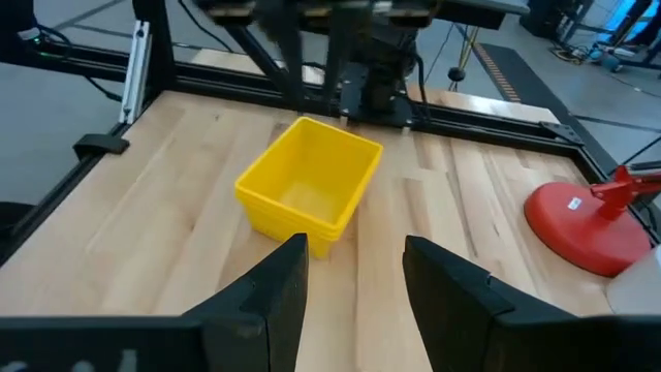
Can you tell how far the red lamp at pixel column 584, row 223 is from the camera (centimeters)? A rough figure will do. approx. 43 cm
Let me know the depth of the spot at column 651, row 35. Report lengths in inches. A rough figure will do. approx. 147 in
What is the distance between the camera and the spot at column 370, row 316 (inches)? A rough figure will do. approx. 13 in
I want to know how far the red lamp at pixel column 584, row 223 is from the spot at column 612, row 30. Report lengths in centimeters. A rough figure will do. approx. 489 cm
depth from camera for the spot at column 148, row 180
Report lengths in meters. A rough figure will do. approx. 0.41 m
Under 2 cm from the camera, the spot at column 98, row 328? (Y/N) N
